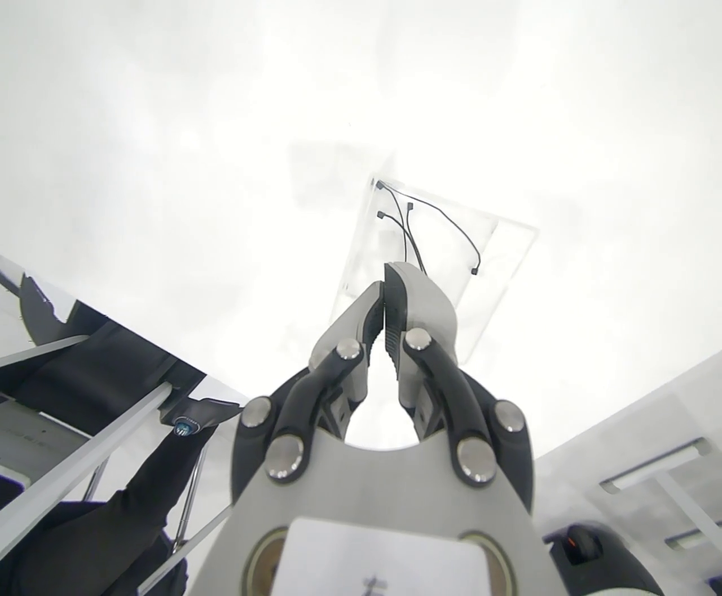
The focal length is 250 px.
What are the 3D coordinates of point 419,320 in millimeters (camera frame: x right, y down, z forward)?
(14, 17, 99)

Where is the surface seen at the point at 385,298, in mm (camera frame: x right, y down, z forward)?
(1, 9, 119)

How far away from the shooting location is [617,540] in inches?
53.86

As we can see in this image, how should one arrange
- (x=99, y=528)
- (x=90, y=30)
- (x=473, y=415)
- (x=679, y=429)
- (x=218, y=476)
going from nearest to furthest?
(x=473, y=415), (x=90, y=30), (x=99, y=528), (x=679, y=429), (x=218, y=476)

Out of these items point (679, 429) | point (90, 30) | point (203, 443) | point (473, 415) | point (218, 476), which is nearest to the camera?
point (473, 415)

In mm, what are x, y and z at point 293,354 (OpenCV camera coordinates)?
(-77, 65, 215)

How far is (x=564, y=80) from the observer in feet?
0.46

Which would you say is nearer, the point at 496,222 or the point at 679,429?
the point at 496,222

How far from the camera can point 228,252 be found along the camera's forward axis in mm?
182

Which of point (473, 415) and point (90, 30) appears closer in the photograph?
point (473, 415)

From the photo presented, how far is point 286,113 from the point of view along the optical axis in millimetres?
149

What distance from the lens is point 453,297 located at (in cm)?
19.1

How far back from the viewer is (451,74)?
0.14 m

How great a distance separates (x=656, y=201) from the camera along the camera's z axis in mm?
162

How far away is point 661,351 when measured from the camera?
0.669 feet

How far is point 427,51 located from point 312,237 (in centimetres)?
12.6

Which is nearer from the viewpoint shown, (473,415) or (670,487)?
(473,415)

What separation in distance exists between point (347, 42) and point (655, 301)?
0.27 m

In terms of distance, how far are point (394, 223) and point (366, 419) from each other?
0.19 metres

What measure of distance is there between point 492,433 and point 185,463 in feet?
3.69

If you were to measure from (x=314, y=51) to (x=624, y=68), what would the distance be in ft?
0.56

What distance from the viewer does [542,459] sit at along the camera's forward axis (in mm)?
1197

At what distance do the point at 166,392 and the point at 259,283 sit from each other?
66.7cm
